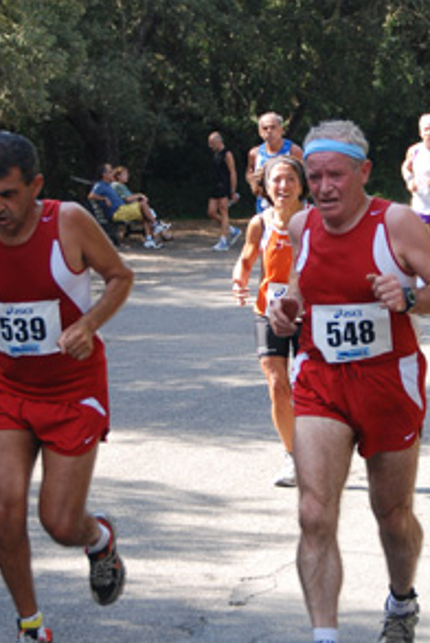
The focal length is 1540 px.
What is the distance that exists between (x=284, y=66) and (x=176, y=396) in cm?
2436

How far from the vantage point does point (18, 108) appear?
22.7 meters

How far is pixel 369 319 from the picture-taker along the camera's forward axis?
4947mm

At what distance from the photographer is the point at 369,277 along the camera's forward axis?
4825 mm

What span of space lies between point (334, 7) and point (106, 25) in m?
7.22

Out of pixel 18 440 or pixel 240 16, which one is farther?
pixel 240 16

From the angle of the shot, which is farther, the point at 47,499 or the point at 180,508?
the point at 180,508

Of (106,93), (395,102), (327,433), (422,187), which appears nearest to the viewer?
(327,433)

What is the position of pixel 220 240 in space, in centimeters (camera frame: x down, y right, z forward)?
(-133, 9, 2516)

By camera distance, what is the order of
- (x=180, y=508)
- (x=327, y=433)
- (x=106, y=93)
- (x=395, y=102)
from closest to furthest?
1. (x=327, y=433)
2. (x=180, y=508)
3. (x=106, y=93)
4. (x=395, y=102)

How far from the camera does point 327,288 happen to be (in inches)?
195

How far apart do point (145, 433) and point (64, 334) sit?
14.4ft

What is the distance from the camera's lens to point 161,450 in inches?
344

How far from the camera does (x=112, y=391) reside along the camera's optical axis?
11.0 metres

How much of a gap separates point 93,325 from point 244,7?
27154 millimetres

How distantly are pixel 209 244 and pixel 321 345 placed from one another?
21.2 metres

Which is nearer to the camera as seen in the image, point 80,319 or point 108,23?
point 80,319

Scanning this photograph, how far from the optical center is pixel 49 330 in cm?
508

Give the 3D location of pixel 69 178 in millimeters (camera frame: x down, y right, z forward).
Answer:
(-3116, -3186, 33638)

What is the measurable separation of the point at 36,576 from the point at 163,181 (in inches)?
1173

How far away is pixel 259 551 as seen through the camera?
6.54 m

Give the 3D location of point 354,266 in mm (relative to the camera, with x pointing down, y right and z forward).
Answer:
(-175, 446, 4919)

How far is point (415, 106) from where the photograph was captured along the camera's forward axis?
3651 cm
